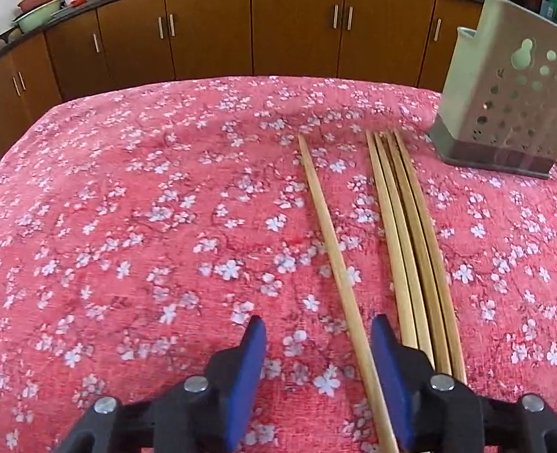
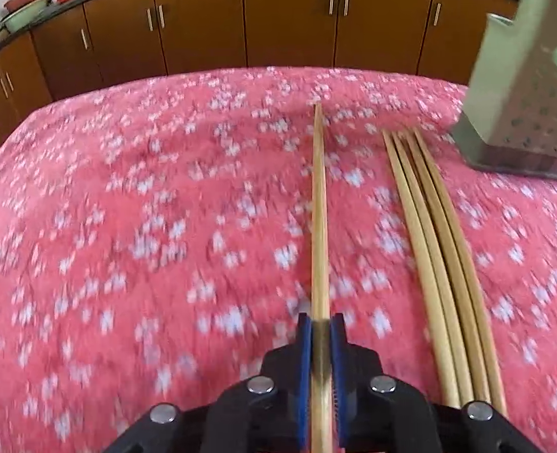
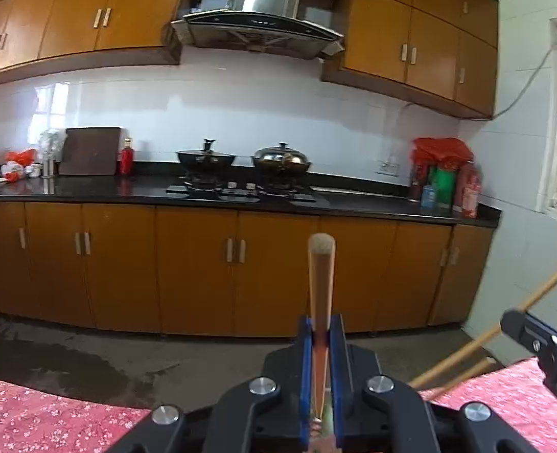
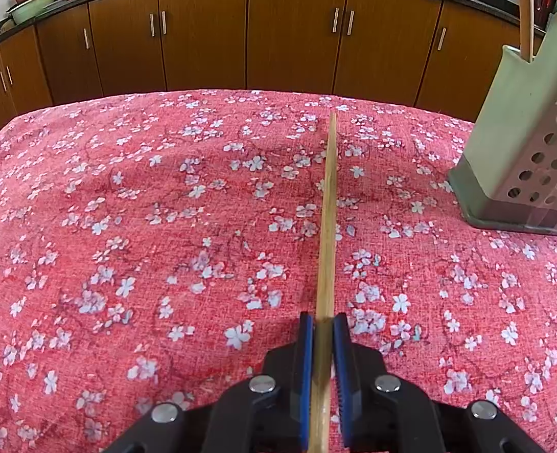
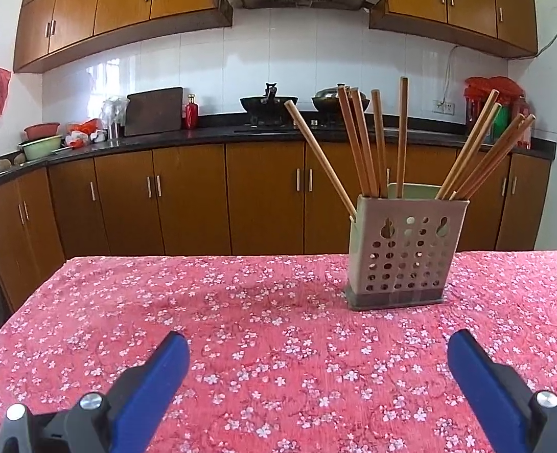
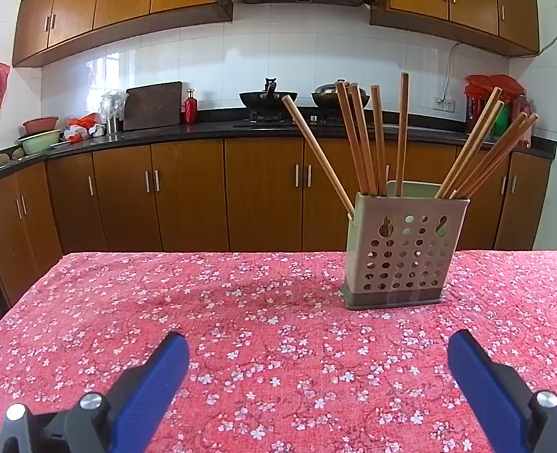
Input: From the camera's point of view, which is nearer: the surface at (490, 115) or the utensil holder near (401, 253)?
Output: the surface at (490, 115)
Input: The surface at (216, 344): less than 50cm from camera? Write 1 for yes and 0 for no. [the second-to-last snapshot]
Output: 1
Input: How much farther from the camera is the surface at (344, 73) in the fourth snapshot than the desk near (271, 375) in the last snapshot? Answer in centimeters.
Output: 94.9cm
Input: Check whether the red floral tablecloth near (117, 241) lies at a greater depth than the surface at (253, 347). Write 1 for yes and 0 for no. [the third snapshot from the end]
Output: 1
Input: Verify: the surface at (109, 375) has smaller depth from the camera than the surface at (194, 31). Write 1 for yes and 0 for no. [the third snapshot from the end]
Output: 1
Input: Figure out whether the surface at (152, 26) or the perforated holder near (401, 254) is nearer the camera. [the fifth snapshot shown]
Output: the perforated holder near (401, 254)
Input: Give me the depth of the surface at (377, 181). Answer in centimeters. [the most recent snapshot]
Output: 30.3cm
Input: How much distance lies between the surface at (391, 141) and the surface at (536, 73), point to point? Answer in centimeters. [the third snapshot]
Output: 114.2cm
